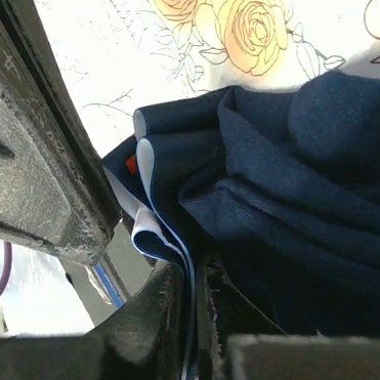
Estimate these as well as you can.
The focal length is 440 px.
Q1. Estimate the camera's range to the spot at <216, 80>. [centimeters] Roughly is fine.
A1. Somewhere near 15 centimeters.

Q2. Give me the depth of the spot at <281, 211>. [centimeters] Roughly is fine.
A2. I'd say 9 centimeters.

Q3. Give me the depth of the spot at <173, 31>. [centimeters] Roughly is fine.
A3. The depth is 16 centimeters.

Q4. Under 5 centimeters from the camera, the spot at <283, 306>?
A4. no

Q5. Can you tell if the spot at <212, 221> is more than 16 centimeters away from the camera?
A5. no

